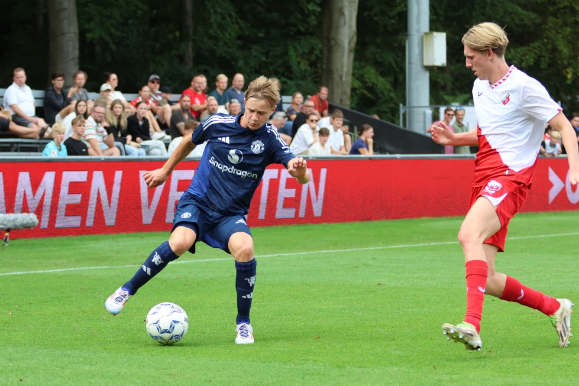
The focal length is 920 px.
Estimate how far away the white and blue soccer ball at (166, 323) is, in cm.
652.3
